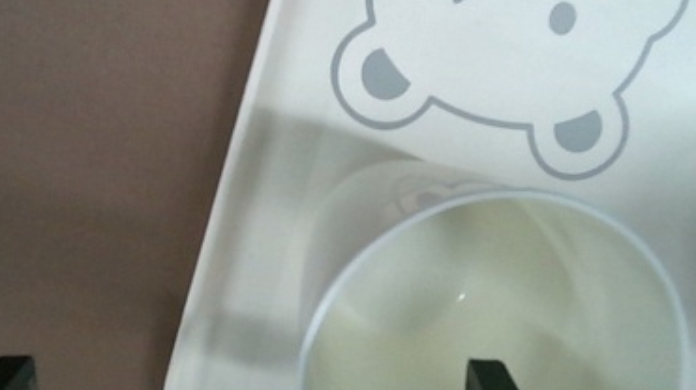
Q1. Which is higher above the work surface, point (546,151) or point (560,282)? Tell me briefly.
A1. It's point (560,282).

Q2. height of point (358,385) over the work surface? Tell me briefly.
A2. It's 0.021m up.

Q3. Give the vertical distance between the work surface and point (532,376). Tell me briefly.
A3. It's 0.024m up.

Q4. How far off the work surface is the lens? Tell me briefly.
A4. It's 0.212m up.

